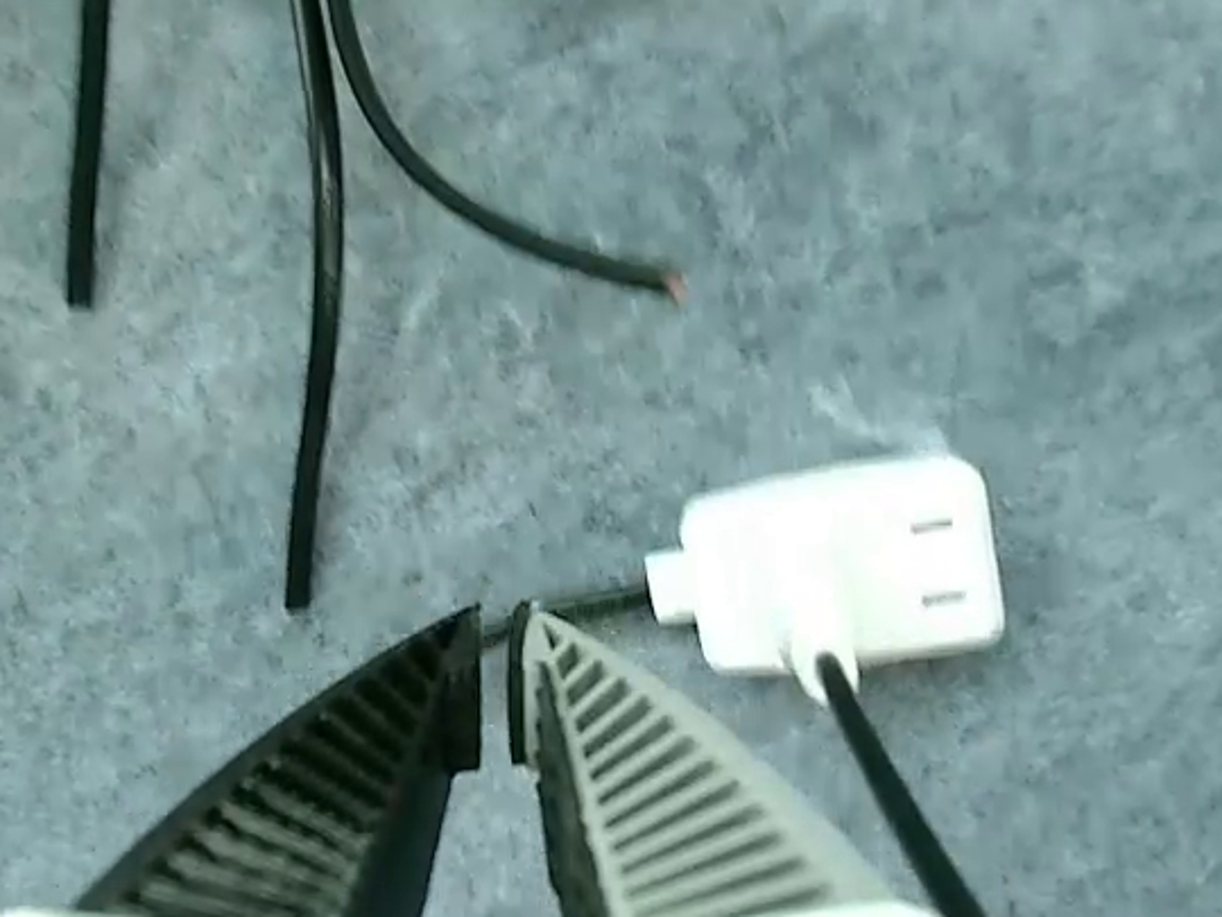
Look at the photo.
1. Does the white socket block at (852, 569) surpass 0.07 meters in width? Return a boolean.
false
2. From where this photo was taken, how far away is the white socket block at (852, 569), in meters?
0.16 meters
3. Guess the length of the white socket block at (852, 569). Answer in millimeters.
54 millimeters
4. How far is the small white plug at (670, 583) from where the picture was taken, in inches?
7 inches
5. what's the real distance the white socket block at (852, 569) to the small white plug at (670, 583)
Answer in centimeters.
3 centimeters
